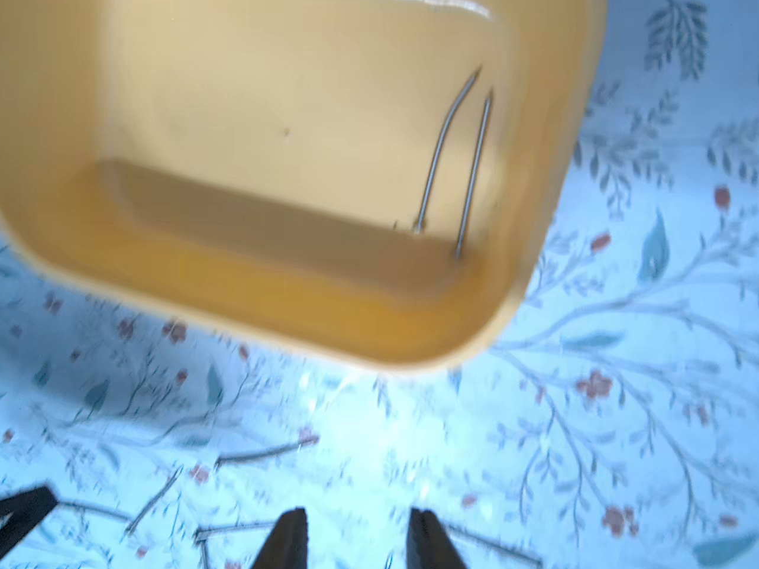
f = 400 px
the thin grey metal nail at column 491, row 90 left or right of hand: Right.
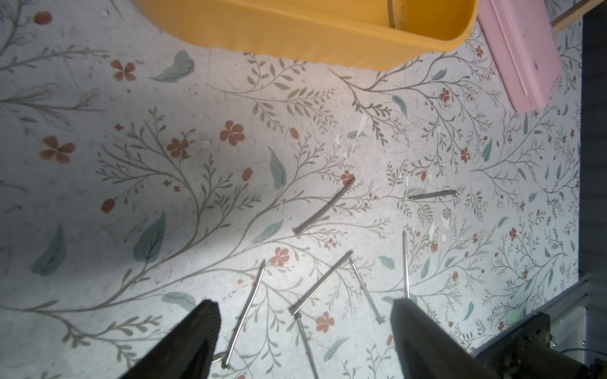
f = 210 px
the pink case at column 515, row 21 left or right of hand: Right.
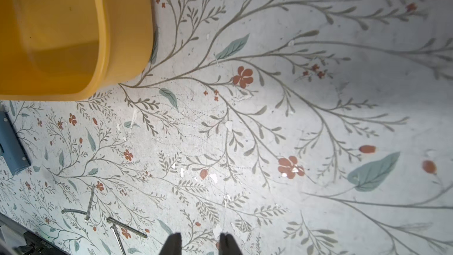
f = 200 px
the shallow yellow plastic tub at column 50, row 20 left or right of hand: Left.
